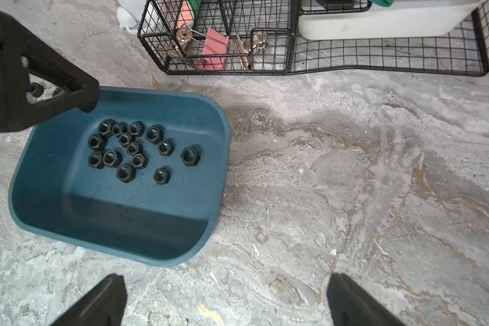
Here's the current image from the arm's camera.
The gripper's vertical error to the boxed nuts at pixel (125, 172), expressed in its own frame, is 6.2 centimetres down.
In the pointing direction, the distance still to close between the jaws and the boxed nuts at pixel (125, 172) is 19.7 centimetres.
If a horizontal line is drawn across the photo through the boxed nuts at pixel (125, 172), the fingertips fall below it.
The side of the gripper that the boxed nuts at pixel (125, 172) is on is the left.
